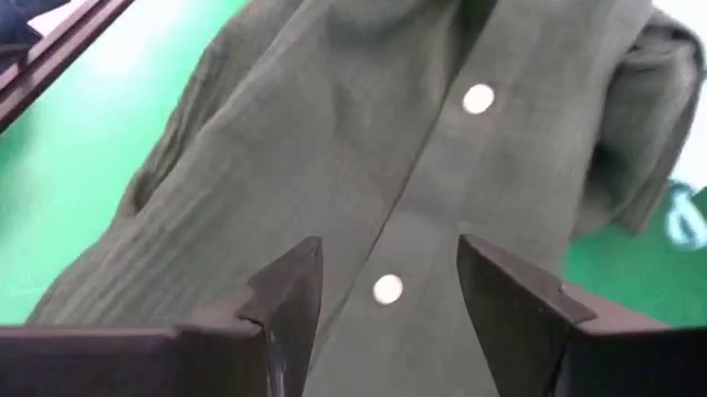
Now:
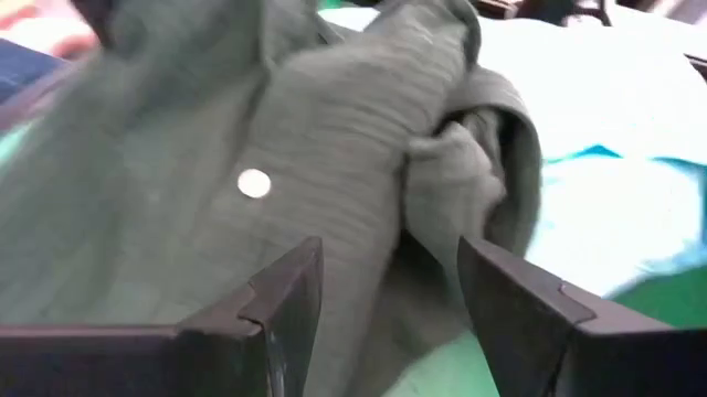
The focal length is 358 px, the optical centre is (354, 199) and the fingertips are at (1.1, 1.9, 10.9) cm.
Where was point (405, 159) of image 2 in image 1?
[616, 74]
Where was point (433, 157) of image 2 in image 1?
[650, 68]
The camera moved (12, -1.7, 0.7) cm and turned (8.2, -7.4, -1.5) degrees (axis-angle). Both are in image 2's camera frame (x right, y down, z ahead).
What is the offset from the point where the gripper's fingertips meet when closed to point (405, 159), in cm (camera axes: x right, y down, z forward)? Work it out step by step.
Same point in image 1: (616, 74)
Lens distortion: small
Corrected for the turn = (616, 74) rotated by (-8.2, 7.4, 1.5) degrees = (685, 127)
Parallax in x = 685 - 405 = 280 px
Pixels from centre = 685 - 354 = 331 px
Depth = (focal length × move right - pixels from centre × move ahead) / parallax = (358 × 12 - 331 × 0.7) / 280 = (4296 - 231.7) / 280 = 4064.3 / 280 = 14.5 cm
Right of the camera = (x - centre x) × depth / focal length = (405 - 354) × 14.5 / 358 = 2.1 cm
Down from the camera = (y - centre y) × depth / focal length = (159 - 199) × 14.5 / 358 = -1.6 cm
Offset = (right, down, depth) - fingertips = (2.1, -1.6, 14.5) - (1.1, 1.9, 10.9) = (1.0, -3.5, 3.6) cm
Between the fingers? no
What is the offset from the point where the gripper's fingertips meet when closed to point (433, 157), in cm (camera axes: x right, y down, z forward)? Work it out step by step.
Same point in image 1: (650, 68)
Lens distortion: small
Corrected for the turn = (650, 68) rotated by (-8.2, 7.4, 1.5) degrees = (725, 120)
Parallax in x = 725 - 433 = 292 px
Pixels from centre = 725 - 354 = 371 px
Depth = (focal length × move right - pixels from centre × move ahead) / parallax = (358 × 12 - 371 × 0.7) / 292 = (4296 - 259.7) / 292 = 4036.3 / 292 = 13.8 cm
Right of the camera = (x - centre x) × depth / focal length = (433 - 354) × 13.8 / 358 = 3.0 cm
Down from the camera = (y - centre y) × depth / focal length = (157 - 199) × 13.8 / 358 = -1.6 cm
Offset = (right, down, depth) - fingertips = (3.0, -1.6, 13.8) - (1.1, 1.9, 10.9) = (1.9, -3.5, 2.9) cm
Between the fingers? no
